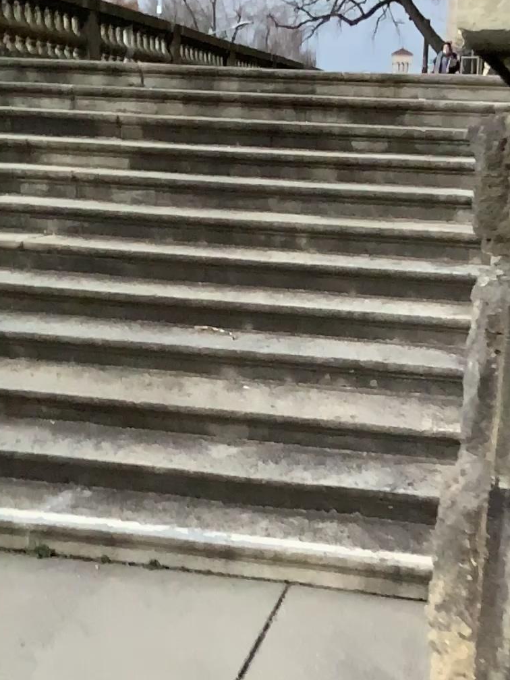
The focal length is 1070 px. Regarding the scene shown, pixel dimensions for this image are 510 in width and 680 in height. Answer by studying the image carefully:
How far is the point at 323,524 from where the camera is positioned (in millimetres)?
3773

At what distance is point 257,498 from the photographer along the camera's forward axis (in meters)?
3.96

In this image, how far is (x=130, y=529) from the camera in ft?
12.5

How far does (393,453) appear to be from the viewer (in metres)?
4.06

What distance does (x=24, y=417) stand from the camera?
14.4 feet

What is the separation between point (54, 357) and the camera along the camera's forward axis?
4.67 meters

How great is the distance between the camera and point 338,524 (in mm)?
3765

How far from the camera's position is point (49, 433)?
170 inches
